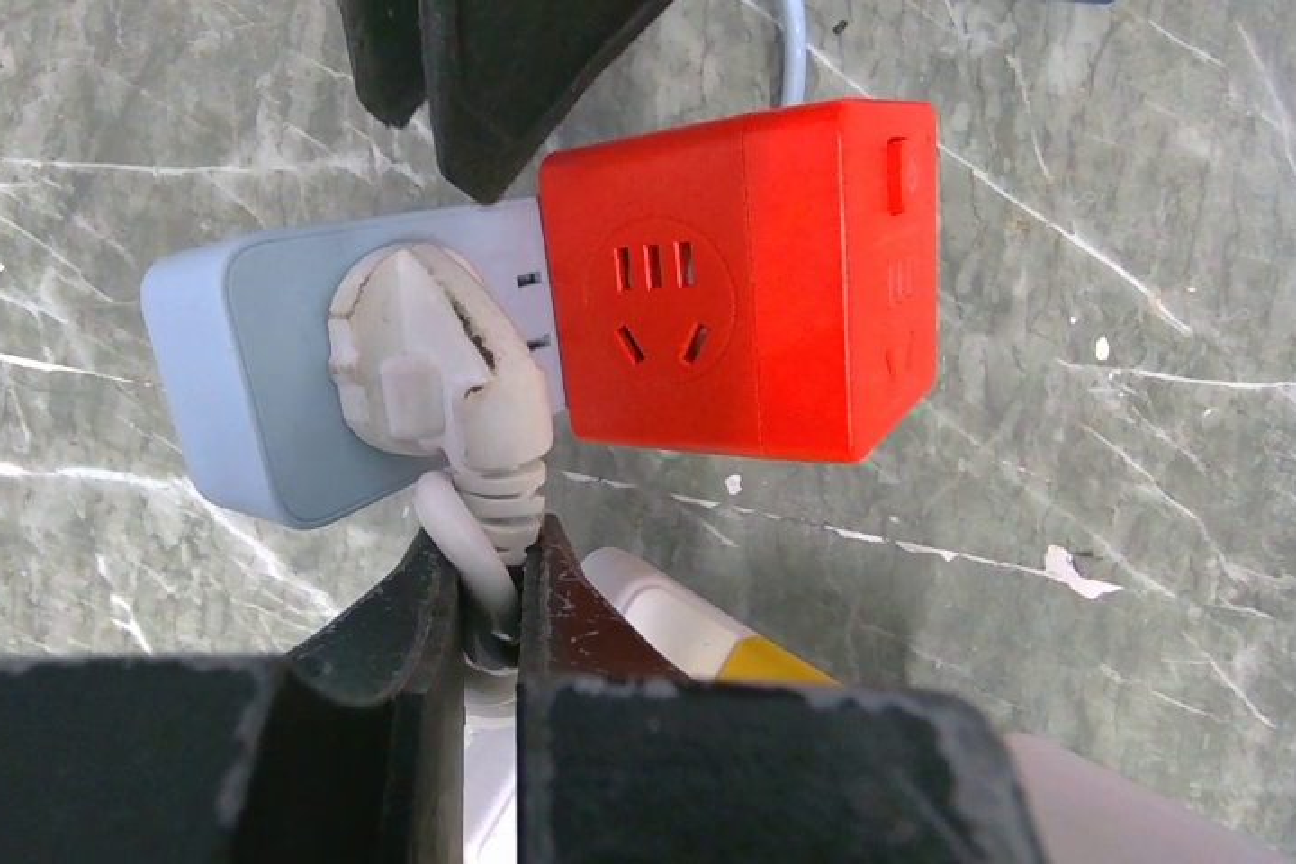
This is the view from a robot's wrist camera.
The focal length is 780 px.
**Question:** Which side of the white plug needs a block so the red cube at 742,279 can't slide sideways into it, right or left, from the camera's view?
A) right
B) left
**Answer:** A

**Question:** Were the pale blue socket exchanged with an item placed at the very middle of the picture, in which direction, right or left, would the pale blue socket be carried?
A) right
B) left
**Answer:** A

**Question:** Does hugging the left side of the frame give less or more clearance from the pale blue socket than hugging the right side?
A) more
B) less
**Answer:** B

**Question:** In a mirror-image copy of this picture, where would the red cube at 742,279 be relative to the white plug: left or right?
A) left
B) right
**Answer:** A

